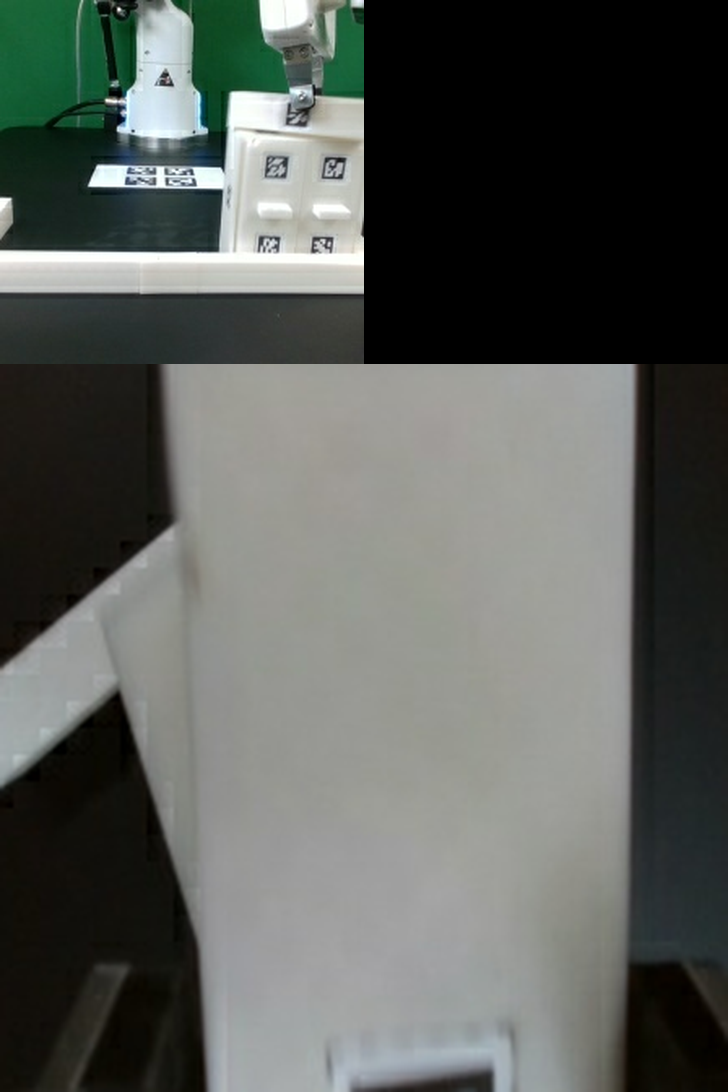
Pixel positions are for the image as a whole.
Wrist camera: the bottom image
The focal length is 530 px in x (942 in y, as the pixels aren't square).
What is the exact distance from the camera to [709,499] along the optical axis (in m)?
0.247

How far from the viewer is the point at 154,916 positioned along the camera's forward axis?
0.232 meters

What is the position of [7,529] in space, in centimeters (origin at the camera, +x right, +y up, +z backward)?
(-14.3, 4.5, -21.2)

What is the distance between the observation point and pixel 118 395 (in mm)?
213

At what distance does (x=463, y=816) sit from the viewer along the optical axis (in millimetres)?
68

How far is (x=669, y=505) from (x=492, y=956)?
228 mm

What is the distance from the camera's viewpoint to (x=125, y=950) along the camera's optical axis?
23.2 cm

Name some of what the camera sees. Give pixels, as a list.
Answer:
- cabinet (388,690)

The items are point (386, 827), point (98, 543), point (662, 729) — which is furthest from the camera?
point (662, 729)

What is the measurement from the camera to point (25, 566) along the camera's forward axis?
8.44 inches

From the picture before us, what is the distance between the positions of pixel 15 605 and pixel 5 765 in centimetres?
4.4

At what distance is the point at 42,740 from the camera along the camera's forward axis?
193 mm

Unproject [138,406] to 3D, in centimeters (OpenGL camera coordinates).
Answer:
(-9.1, 7.3, -21.4)

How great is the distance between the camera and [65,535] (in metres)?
0.215

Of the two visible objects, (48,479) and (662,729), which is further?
(662,729)

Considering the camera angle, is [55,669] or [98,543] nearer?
[55,669]

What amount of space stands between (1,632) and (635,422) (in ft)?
0.913
